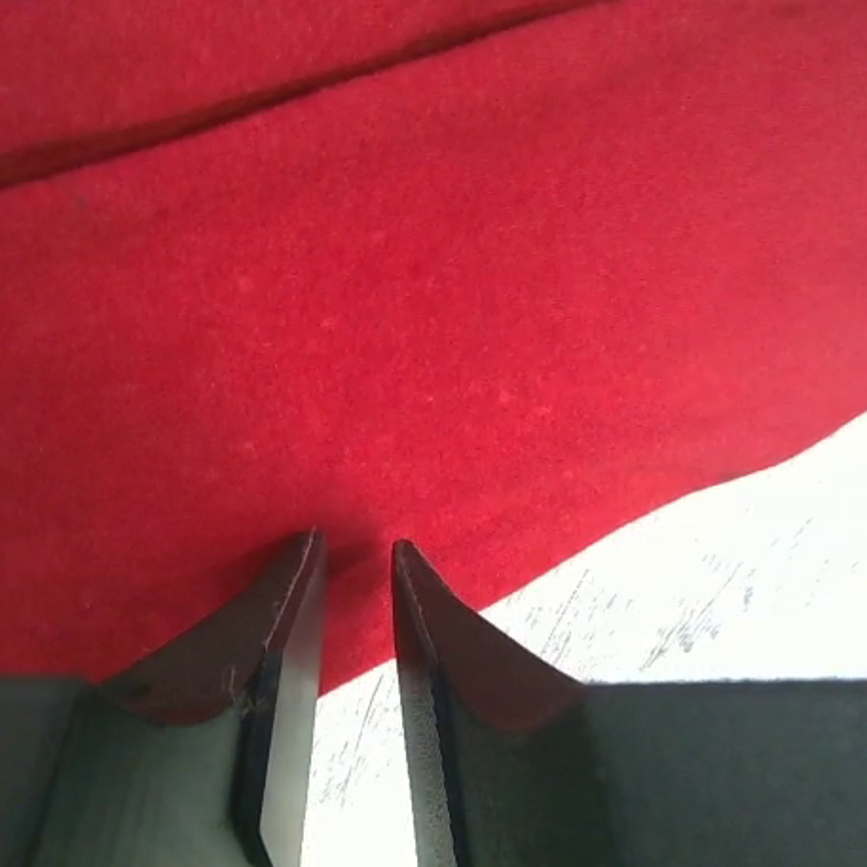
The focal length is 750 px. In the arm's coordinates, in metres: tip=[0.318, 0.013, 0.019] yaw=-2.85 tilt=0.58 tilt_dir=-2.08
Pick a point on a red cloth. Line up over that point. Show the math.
Red cloth: at (494, 295)
Going straight down, the gripper lands at: (340, 537)
Gap right in the image: about 0.034 m
Gap up in the image: about 0.046 m
Image right, in the arm's axes = (cos(yaw), sin(yaw)) = (cos(-2.85), sin(-2.85)) = (-0.958, -0.287)
Image up, in the arm's axes = (-sin(yaw), cos(yaw)) = (0.287, -0.958)
Move = gap right * image right + gap up * image up = 0.034 * (-0.958, -0.287) + 0.046 * (0.287, -0.958) = (-0.019, -0.054) m
Goal = tip + move = (0.318, 0.013) + (-0.019, -0.054) = (0.299, -0.041) m
Distance to move = sqrt((-0.019)^2 + (-0.054)^2) = 0.057 m
Lined up to begin with (within 0.02 m)? 0.057 >= 0.02, so no
